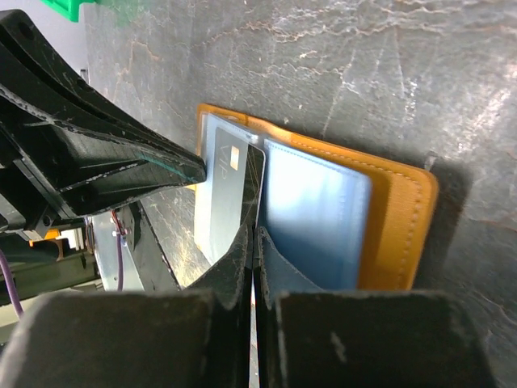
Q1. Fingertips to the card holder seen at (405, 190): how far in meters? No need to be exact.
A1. 0.07 meters

